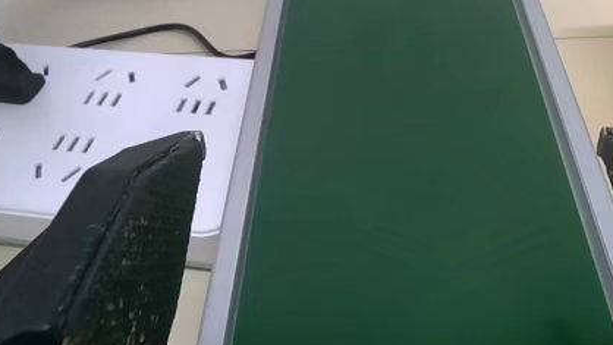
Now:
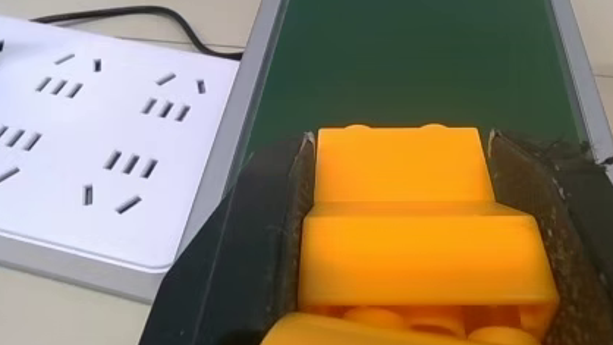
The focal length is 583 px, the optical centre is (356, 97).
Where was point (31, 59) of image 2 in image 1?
[74, 78]
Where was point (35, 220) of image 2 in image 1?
hidden
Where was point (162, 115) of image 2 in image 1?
[192, 111]
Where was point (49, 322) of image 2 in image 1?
hidden
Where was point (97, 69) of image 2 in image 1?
[132, 80]
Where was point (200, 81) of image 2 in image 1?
[221, 80]
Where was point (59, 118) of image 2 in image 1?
[106, 123]
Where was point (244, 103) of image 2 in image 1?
[264, 83]
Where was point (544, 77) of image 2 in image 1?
[508, 35]
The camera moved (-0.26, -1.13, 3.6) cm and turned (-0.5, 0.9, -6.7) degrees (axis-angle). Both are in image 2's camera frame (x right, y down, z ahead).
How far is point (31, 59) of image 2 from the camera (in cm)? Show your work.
Match in image 1: (74, 78)
Lens distortion: small
Without the rotation = (74, 78) rotated by (0.5, -0.9, 6.7) degrees = (67, 39)
Disparity in x = 67 - 31 = 36 px
Pixels from centre = 67 - 356 = -289 px
Depth = (focal length * move right - pixels from centre * move ahead) / disparity = (583 * (-0.26) - (-289) * 3.6) / 36 = (-151.58 - (-1040.4)) / 36 = 888.82 / 36 = 24.7 cm
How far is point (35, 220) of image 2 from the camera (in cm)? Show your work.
Match in image 1: hidden, so can't triangulate
Depth by eye: about 18.7 cm
